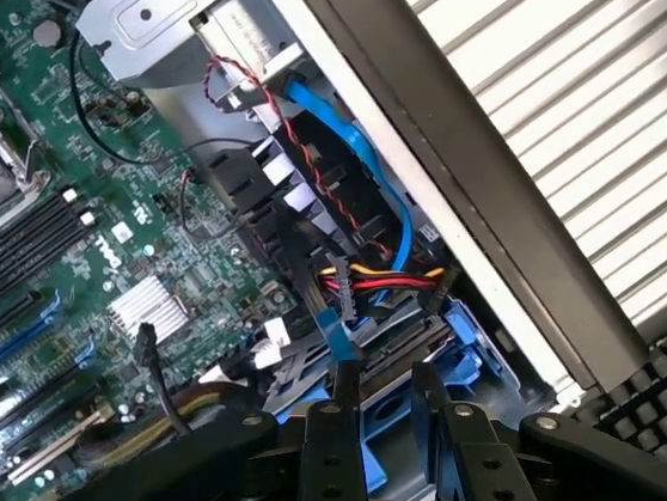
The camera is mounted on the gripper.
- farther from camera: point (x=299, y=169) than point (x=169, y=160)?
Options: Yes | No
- No
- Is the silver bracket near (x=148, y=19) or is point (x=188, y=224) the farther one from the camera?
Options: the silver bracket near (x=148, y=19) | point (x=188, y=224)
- point (x=188, y=224)
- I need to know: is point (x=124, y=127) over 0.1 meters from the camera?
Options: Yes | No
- Yes
